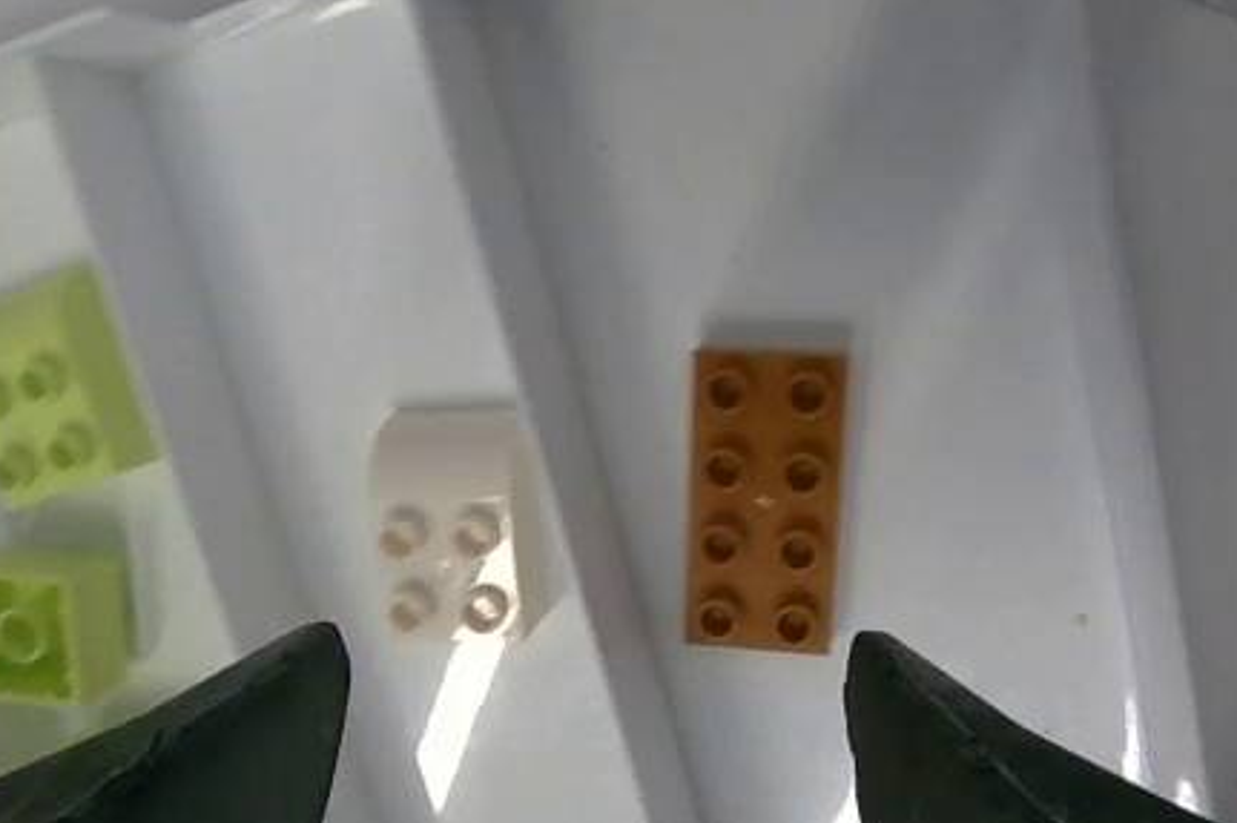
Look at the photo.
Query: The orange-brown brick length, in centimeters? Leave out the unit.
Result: 6.2
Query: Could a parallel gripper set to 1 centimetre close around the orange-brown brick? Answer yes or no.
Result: no
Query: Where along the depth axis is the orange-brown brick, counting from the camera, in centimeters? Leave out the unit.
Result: 23.3
